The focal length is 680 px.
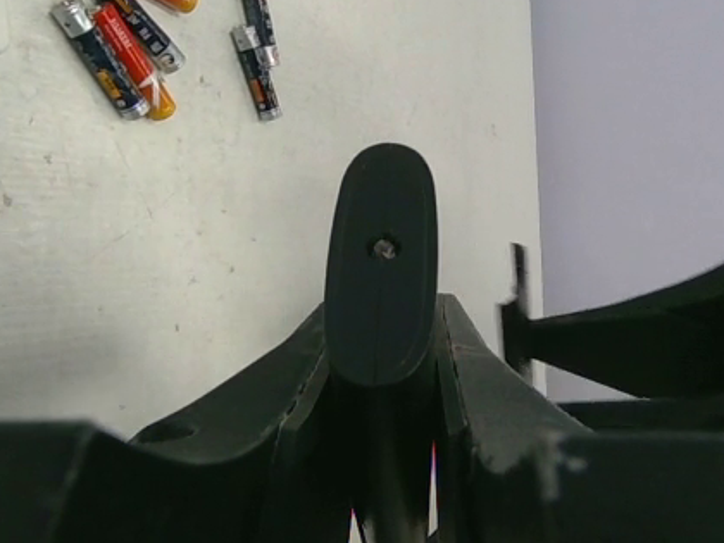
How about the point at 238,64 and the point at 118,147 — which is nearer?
the point at 118,147

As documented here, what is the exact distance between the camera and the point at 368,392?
0.082 metres

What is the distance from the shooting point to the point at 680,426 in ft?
0.691

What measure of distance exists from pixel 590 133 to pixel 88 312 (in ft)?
2.331

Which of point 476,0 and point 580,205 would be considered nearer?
point 476,0

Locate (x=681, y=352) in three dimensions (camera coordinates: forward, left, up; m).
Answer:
(0.256, -0.124, -0.032)

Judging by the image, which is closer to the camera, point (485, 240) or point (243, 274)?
point (243, 274)

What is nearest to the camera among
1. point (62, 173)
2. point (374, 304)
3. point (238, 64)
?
point (374, 304)

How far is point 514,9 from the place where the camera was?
0.732m

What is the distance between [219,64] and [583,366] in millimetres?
198

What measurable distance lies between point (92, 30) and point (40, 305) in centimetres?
8.8

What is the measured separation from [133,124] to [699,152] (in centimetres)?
69.8

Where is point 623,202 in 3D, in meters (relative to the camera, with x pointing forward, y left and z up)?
(0.794, -0.316, 0.083)

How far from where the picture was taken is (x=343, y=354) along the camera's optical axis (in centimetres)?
8.4

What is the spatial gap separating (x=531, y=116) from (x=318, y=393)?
762mm

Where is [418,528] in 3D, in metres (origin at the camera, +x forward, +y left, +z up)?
(0.113, -0.009, -0.042)

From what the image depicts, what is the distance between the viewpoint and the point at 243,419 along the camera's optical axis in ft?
0.266

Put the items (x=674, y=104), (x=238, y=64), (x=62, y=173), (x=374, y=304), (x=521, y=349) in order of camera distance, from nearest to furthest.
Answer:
(x=374, y=304), (x=62, y=173), (x=521, y=349), (x=238, y=64), (x=674, y=104)

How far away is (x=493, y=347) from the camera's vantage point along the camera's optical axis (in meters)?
0.632

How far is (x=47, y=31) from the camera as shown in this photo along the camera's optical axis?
0.215 metres

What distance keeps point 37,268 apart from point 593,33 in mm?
761

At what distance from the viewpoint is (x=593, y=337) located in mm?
264

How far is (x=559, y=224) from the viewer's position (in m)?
0.831
